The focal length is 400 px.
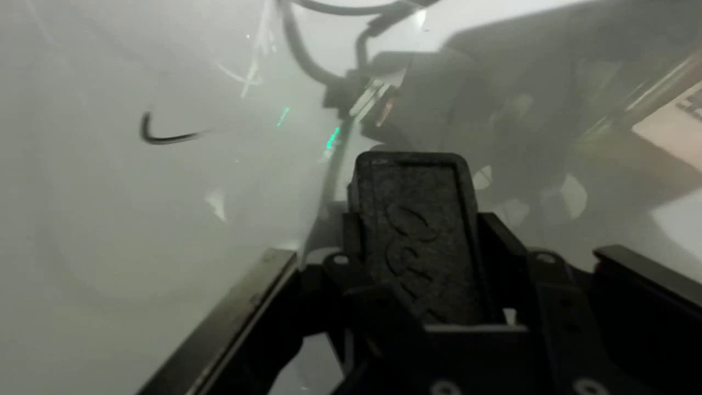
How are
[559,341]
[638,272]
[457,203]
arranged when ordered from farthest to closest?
1. [457,203]
2. [638,272]
3. [559,341]

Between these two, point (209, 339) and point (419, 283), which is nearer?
point (209, 339)

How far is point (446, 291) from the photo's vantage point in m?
0.143

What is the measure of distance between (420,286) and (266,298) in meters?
0.062

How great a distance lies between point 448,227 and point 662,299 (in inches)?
2.73

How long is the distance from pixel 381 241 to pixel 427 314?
0.101 ft

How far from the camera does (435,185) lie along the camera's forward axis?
0.168 meters

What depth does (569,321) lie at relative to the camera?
0.298ft

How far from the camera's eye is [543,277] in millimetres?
116

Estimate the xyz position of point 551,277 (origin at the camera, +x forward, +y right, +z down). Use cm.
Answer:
(11.6, 5.8, 2.3)

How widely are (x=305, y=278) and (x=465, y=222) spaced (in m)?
0.072

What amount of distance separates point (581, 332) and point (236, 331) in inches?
3.00

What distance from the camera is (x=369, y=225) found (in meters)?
0.154

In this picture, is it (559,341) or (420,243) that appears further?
(420,243)

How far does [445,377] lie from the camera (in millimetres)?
72

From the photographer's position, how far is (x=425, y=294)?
0.466 feet

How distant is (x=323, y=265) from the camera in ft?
0.395

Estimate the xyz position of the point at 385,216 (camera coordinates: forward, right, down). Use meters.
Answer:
(0.158, 0.014, 0.007)

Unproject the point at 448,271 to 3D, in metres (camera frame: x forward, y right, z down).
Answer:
(0.148, 0.036, 0.027)

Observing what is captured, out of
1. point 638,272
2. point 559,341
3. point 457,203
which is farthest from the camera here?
point 457,203

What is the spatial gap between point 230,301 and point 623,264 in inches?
4.39

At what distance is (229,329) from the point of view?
0.299 ft
